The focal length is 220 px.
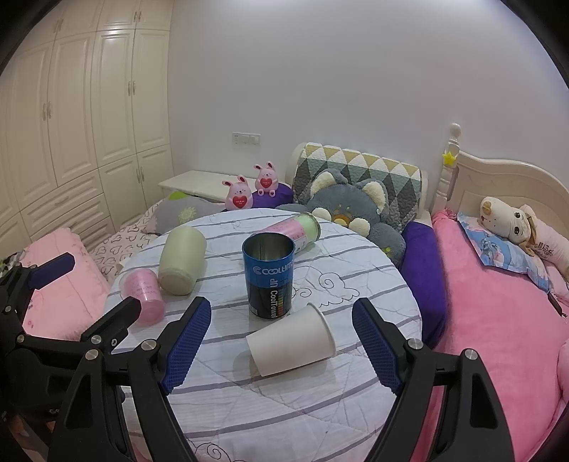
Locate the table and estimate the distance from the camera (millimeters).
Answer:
[285,409], 187 millimeters

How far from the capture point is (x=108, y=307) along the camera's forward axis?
27.9cm

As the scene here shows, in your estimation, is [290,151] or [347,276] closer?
[347,276]

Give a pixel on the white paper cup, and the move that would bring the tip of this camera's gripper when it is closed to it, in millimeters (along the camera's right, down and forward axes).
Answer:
[292, 345], offset (11, 67, 77)

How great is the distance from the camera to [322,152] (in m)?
1.08

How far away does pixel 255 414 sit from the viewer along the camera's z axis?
180 millimetres

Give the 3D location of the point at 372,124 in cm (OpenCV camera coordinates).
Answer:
(48.6, -62.9, 96.2)

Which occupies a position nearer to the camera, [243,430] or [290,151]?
[243,430]

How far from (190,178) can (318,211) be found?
112.3 cm

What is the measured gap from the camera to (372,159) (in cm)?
99.3

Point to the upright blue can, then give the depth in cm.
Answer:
(269, 277), 25.4 cm

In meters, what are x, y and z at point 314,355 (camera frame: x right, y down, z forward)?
(0.036, 0.119, 0.210)

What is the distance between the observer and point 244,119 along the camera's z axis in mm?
1302

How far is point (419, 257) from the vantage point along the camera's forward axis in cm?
65.9

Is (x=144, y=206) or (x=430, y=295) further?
(x=144, y=206)

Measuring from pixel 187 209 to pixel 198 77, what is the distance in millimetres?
1100

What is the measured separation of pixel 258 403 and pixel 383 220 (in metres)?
0.89

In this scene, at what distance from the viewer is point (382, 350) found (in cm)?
7.6

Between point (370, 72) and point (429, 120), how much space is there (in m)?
0.39

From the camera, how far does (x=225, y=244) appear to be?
44.5 centimetres
